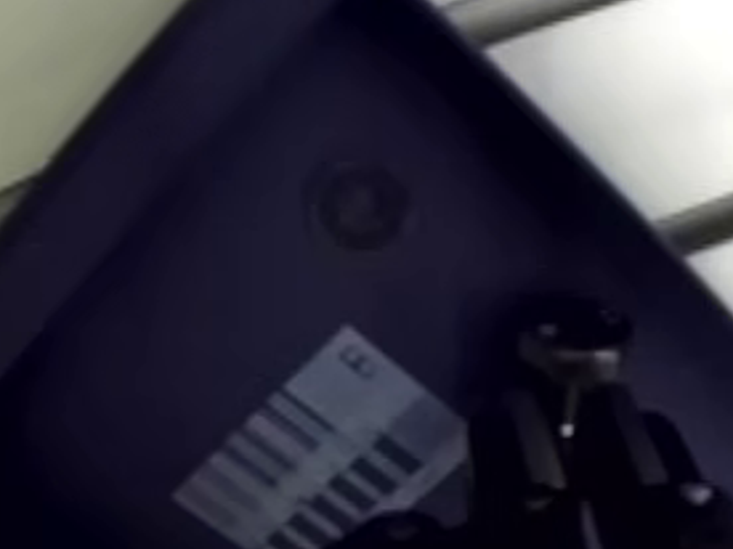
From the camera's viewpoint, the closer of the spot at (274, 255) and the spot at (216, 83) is the spot at (216, 83).
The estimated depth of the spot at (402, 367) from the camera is 18 cm.
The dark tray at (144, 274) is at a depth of 17 cm.
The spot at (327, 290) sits 18 cm from the camera.
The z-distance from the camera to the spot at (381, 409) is 19 cm.
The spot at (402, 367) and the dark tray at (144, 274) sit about 5 cm from each other.
